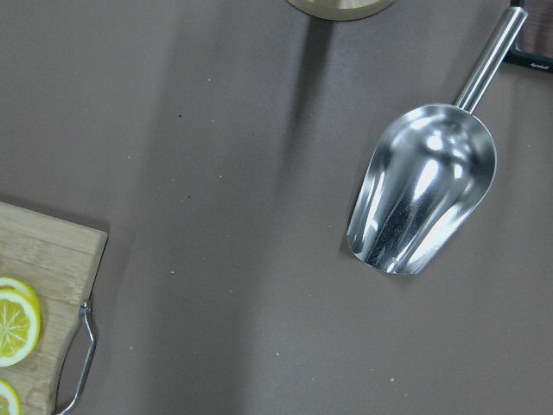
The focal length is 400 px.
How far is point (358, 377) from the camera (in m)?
0.35
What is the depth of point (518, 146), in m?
0.37
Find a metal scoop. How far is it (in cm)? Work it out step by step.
Location: (430, 172)
Endpoints: (412, 110), (492, 178)
Apparent size = sqrt((492 - 412)^2 + (178 - 110)^2) = 105 px
Actual size ≈ 8.6 cm
Depth = focal length * actual size / apparent size = 400 * 8.6 / 105 = 32.8 cm
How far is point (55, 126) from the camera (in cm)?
36.9
